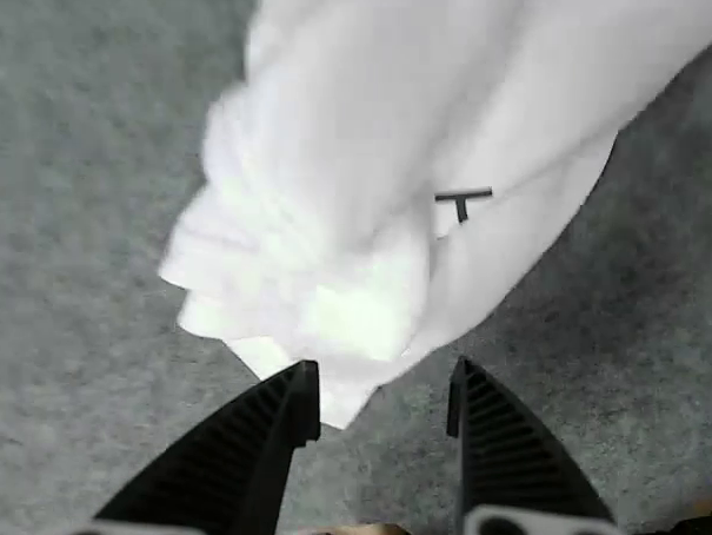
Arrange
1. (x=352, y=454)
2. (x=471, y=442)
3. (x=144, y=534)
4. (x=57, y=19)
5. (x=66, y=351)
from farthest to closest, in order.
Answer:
(x=352, y=454)
(x=66, y=351)
(x=57, y=19)
(x=471, y=442)
(x=144, y=534)

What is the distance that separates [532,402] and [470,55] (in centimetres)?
15.0

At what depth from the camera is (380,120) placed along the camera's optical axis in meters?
0.150

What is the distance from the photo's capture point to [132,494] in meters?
0.084

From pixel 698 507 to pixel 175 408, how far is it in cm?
26.0

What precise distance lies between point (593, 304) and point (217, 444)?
158 millimetres

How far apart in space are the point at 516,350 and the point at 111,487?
0.201 meters

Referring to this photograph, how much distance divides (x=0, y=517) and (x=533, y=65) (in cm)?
32.0

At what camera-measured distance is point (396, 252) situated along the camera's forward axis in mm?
171

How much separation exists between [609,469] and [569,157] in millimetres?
166

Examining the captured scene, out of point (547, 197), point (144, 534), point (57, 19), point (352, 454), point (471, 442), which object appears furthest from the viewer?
point (352, 454)

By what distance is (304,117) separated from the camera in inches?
5.81

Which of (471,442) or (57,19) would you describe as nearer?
(471,442)

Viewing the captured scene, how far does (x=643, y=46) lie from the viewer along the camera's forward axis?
14.4 centimetres

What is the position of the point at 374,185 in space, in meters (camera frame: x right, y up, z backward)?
(0.006, 0.024, -0.158)

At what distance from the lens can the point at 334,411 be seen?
22.3 centimetres

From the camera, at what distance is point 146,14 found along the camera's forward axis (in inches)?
5.64

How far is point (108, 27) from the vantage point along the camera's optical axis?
14.5 cm

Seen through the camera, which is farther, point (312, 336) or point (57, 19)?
point (312, 336)

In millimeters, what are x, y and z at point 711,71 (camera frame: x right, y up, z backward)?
(102, 56, -156)

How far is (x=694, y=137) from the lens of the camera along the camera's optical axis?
168mm

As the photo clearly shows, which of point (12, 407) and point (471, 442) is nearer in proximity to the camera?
point (471, 442)

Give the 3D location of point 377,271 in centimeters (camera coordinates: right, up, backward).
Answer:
(0.7, -0.1, -17.5)
